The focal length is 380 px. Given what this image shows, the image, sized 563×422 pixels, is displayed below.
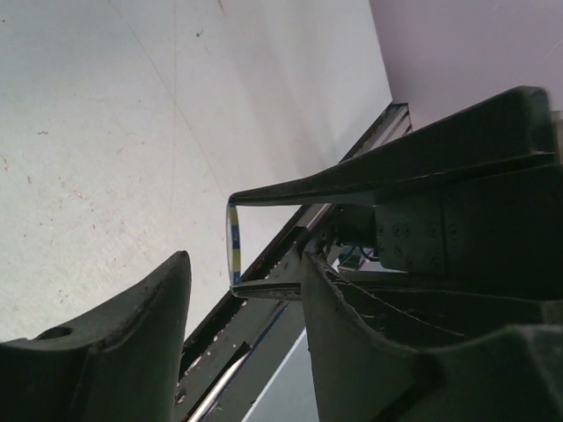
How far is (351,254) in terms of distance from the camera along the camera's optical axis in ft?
1.960

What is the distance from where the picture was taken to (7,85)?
253mm

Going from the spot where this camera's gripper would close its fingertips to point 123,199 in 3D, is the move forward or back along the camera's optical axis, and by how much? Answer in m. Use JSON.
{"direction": "forward", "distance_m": 0.179}

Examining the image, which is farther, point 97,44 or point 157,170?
point 157,170

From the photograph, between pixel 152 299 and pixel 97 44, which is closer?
pixel 152 299

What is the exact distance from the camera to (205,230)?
0.402 m

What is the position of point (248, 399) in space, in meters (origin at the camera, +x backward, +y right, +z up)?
(-0.465, -0.042, -0.235)

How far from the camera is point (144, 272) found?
34.9cm

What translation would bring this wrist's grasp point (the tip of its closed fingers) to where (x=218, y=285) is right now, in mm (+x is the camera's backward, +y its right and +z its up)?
(-272, -57, -65)

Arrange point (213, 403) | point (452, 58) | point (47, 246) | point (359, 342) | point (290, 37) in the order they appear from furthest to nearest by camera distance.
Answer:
point (452, 58) → point (290, 37) → point (213, 403) → point (47, 246) → point (359, 342)

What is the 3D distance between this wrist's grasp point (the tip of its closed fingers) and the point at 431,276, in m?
0.078

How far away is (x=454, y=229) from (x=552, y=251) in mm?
36

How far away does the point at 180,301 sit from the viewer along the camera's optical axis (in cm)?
11.9

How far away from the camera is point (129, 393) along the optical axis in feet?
0.228

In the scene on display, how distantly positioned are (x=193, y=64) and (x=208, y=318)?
10.64 inches

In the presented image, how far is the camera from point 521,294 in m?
0.131

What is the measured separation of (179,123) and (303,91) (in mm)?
207

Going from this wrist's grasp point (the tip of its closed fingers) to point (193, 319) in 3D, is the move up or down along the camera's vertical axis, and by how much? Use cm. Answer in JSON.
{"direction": "down", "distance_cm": 9.8}

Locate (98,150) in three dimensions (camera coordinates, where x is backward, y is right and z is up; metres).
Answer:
(-0.307, -0.156, 0.051)

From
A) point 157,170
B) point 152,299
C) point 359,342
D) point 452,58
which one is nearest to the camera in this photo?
point 359,342

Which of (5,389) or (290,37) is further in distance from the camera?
(290,37)

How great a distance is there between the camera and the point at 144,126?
33.8cm

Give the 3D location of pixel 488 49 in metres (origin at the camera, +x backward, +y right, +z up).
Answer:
(-0.617, 0.321, 0.252)

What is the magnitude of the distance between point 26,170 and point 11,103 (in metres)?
0.049

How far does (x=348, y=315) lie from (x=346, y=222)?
483mm

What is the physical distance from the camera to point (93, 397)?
0.055 meters

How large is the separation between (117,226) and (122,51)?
15.3cm
